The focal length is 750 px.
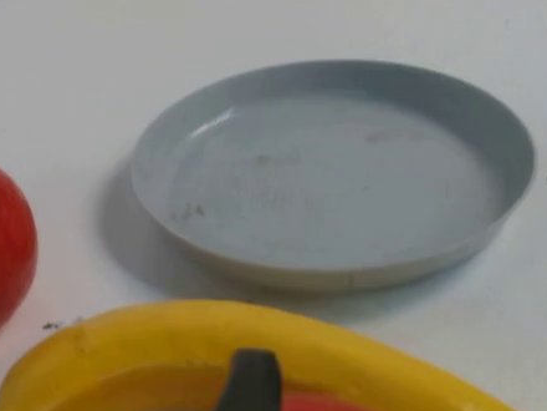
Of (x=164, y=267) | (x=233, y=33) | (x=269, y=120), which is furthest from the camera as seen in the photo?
(x=233, y=33)

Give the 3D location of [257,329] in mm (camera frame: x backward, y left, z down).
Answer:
(-239, 5, 40)

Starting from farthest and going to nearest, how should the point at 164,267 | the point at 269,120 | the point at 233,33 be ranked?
the point at 233,33
the point at 269,120
the point at 164,267

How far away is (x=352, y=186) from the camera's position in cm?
35.5

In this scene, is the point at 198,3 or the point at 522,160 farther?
the point at 198,3

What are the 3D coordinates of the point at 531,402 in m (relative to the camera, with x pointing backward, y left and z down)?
(-0.251, -0.084, 0.065)

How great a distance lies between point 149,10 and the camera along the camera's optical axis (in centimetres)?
57.2

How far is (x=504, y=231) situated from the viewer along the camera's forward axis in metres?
0.324

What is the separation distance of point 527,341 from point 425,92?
0.163 meters

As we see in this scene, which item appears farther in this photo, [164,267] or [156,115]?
[156,115]

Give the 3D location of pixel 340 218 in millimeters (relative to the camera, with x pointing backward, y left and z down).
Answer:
(-336, -29, 6)

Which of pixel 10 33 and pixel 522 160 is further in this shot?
pixel 10 33

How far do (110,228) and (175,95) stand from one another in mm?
131

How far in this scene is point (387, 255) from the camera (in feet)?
1.026

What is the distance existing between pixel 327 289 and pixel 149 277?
0.079 m

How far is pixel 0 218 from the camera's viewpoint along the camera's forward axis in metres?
0.267

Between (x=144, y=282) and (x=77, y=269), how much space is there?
0.034 m

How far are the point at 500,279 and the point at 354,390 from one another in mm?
107

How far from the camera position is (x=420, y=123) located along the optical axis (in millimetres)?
389

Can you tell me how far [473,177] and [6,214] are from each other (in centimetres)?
20.7

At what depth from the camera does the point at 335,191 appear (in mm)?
353

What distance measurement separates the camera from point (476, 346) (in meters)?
0.273

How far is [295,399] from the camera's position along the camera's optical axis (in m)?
0.176
